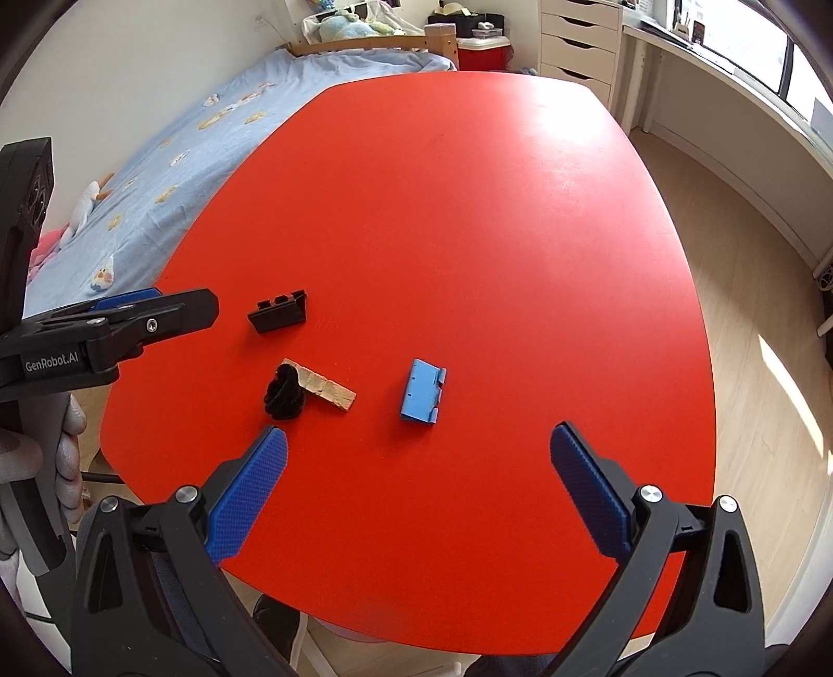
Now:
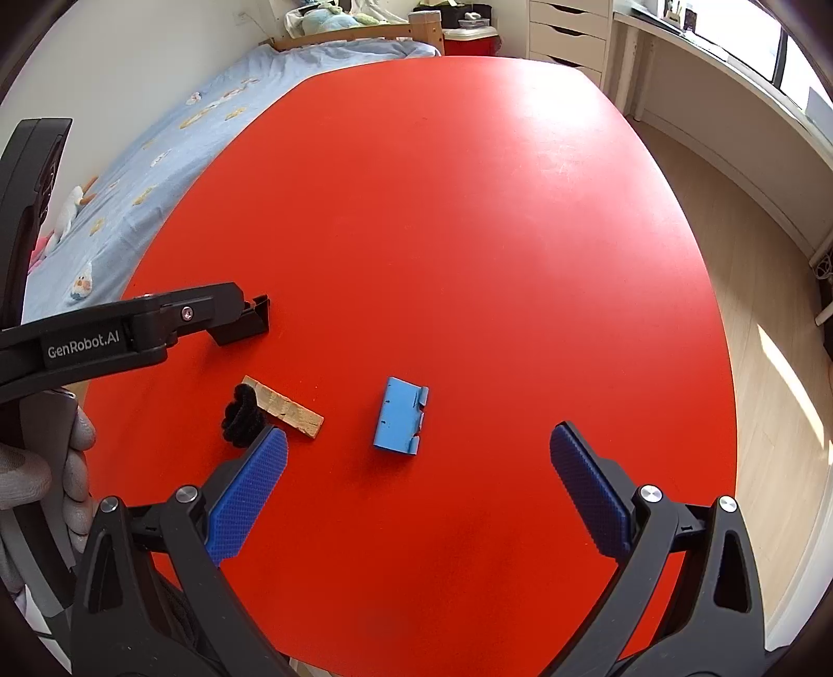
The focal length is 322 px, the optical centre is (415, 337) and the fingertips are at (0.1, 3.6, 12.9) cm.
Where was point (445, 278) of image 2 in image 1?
[461, 280]
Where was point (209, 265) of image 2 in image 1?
[243, 262]
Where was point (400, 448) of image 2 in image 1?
[422, 417]
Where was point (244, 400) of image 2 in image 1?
[287, 377]
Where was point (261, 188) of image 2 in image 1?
[290, 195]
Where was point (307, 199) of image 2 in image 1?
[335, 206]
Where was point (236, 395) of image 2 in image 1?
[279, 374]
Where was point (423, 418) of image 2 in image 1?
[442, 393]
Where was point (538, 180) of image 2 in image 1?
[543, 196]
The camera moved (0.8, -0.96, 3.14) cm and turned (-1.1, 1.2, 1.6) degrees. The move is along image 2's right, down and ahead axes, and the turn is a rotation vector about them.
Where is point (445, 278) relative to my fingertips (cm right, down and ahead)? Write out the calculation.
In image 1: (461, 280)
Lens distortion: small
Without the rotation = (461, 280) rotated by (1.1, -1.2, -1.6) degrees = (453, 273)
Parallax in x = 453 - 445 = 8 px, too small to triangulate
Depth by eye ≈ 18.0 cm
Right of the camera = (x - centre x) * depth / focal length = (445 - 415) * 18.0 / 322 = 1.7 cm
Down from the camera = (y - centre y) * depth / focal length = (278 - 337) * 18.0 / 322 = -3.3 cm
Offset = (right, down, depth) - fingertips = (1.7, -3.3, 18.0) - (0.1, 3.6, 12.9) = (1.6, -6.9, 5.1) cm
Between the fingers? no
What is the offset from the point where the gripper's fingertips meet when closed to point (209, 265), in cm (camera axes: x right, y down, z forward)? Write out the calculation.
In image 1: (243, 262)
Lens distortion: too large to triangulate
Depth by eye ≈ 22.1 cm
Right of the camera ≈ -17.1 cm
Down from the camera ≈ -5.9 cm
Offset = (right, down, depth) - fingertips = (-17.1, -5.9, 22.1) - (0.1, 3.6, 12.9) = (-17.2, -9.5, 9.2) cm
Between the fingers? no
